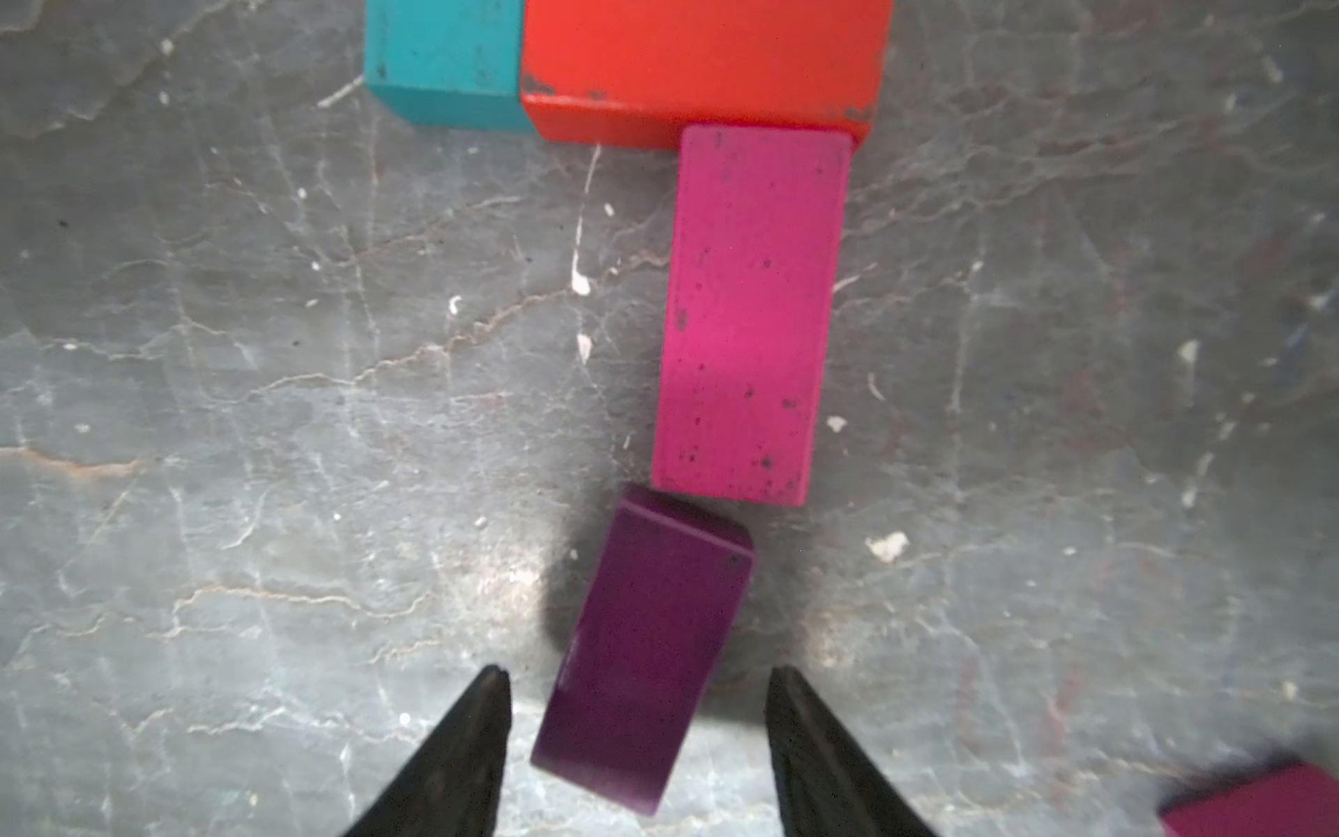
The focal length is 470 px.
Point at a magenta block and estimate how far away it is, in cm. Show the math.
Location: (745, 310)
Opposite edges: (667, 300), (829, 321)
Size in the image = sqrt((829 - 667)^2 + (321 - 300)^2) = 163 px
Real size ≈ 2.8 cm
Depth = focal length * real size / size in the image = 470 * 2.8 / 163 = 8.1 cm
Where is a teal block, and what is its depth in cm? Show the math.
Location: (441, 58)
Opposite edges: (364, 66), (519, 66)
Size in the image = 519 - 364 = 155 px
Real size ≈ 2.8 cm
Depth = focal length * real size / size in the image = 470 * 2.8 / 155 = 8.5 cm
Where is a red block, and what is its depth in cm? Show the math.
Location: (703, 65)
Opposite edges: (520, 74), (881, 74)
Size in the image = 881 - 520 = 361 px
Real size ≈ 5.9 cm
Depth = focal length * real size / size in the image = 470 * 5.9 / 361 = 7.7 cm
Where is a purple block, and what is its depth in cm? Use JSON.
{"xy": [646, 643], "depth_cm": 9.4}
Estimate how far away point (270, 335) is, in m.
0.11
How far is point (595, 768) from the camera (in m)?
0.10
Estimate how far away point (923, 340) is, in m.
0.09
